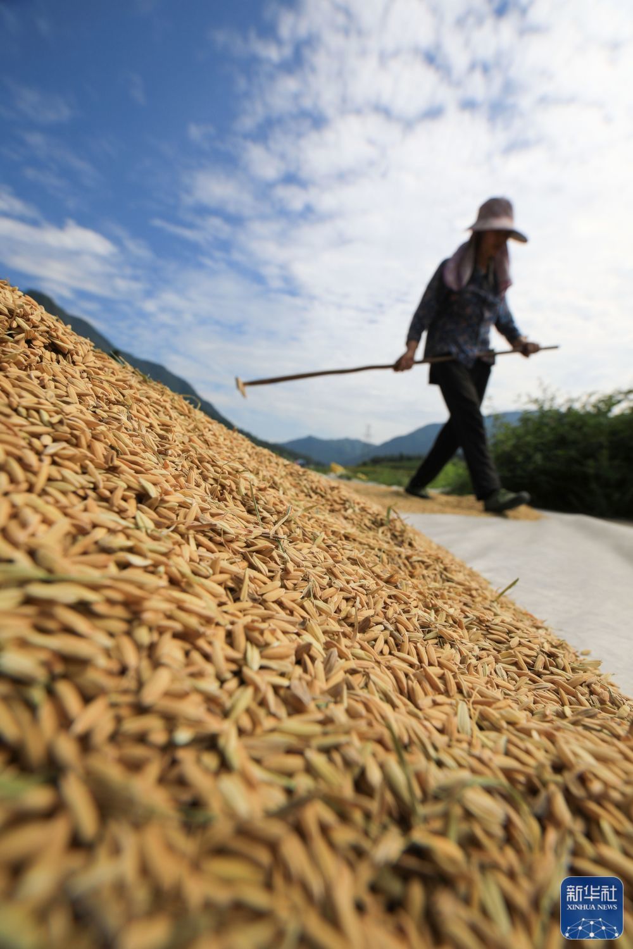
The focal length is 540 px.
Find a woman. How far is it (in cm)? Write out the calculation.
Position in the image: (468, 345)
Edge pixels: (485, 508), (490, 197)
Span in pixels = sqrt((490 - 485)^2 + (508 - 197)^2) = 311 px
Physical span: about 159.8 cm
Distance = focal length * physical span / span in pixels = 540 * 159.8 / 311 = 277.5 cm
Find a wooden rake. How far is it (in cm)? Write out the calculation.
Position in the image: (363, 368)
Edge pixels: (235, 383), (557, 345)
Span in pixels = sqrt((557 - 235)^2 + (383 - 345)^2) = 324 px
Physical span: about 157.8 cm
Distance = focal length * physical span / span in pixels = 540 * 157.8 / 324 = 263.0 cm
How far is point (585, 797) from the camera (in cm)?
89.4
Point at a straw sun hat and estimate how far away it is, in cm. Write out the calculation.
Position in the image: (497, 218)
Edge pixels: (479, 209), (526, 238)
Span in pixels = sqrt((526 - 479)^2 + (238 - 209)^2) = 55 px
Physical span: about 27.8 cm
Distance = focal length * physical span / span in pixels = 540 * 27.8 / 55 = 272.9 cm
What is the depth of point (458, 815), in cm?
83.6
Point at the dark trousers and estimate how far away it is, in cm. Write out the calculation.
Position in the image: (461, 427)
Edge pixels: (461, 364), (477, 497)
Span in pixels = sqrt((477 - 461)^2 + (497 - 364)^2) = 134 px
Physical span: about 68.4 cm
Distance = focal length * physical span / span in pixels = 540 * 68.4 / 134 = 275.6 cm
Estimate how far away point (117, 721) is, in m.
0.811
